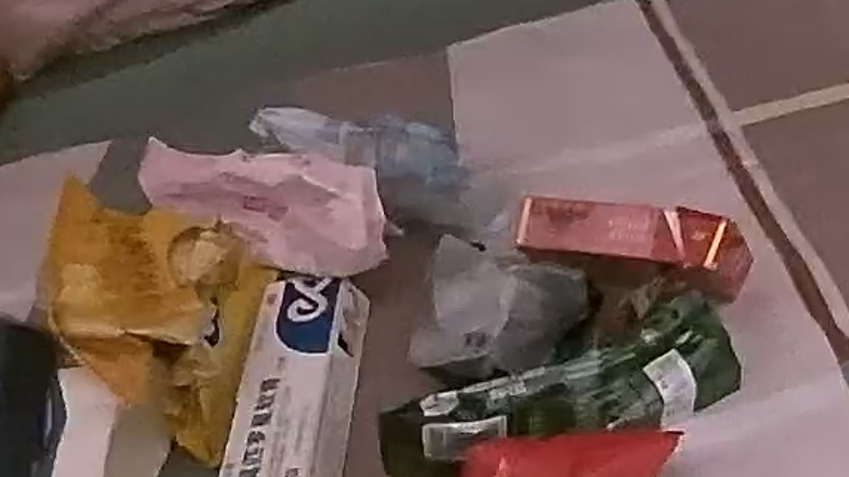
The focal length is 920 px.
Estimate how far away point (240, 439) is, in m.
0.369
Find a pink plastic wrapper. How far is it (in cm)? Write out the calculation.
Pixel: (307, 217)
Edge pixels: (258, 258), (268, 155)
Apparent size = sqrt((268 - 258)^2 + (258 - 155)^2) = 103 px
Real size: about 5.1 cm
Distance = focal length * real size / apparent size = 920 * 5.1 / 103 = 45.6 cm
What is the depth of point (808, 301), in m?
0.387
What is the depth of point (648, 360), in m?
0.346
